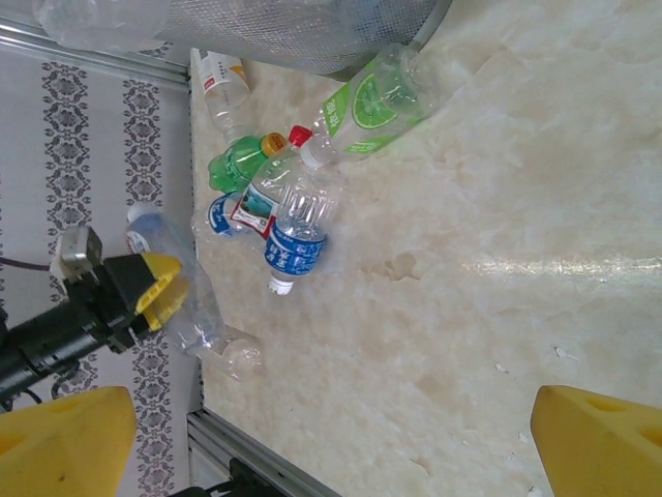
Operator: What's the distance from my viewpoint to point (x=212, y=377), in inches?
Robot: It's 30.2 in away.
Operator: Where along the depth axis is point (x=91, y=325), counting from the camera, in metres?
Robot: 0.353 m from the camera.
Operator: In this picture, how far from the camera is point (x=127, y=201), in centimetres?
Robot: 81.0 cm, roughly.
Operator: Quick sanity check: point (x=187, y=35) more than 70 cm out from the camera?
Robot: no
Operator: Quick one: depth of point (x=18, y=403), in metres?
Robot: Approximately 0.694 m.
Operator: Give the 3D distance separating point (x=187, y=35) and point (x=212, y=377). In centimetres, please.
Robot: About 62.1 cm apart.
